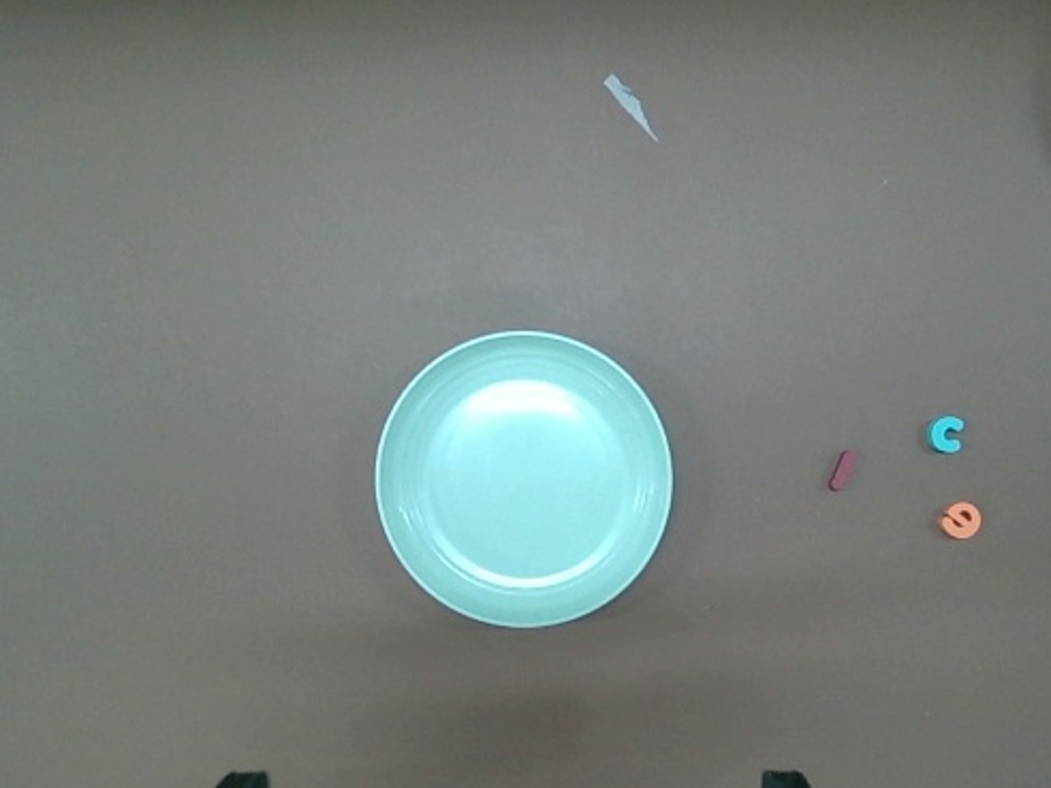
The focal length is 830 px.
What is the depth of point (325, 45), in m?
0.557
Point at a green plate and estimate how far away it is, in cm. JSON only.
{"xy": [520, 479], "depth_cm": 56.9}
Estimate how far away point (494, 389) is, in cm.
56.4
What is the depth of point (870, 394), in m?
0.574
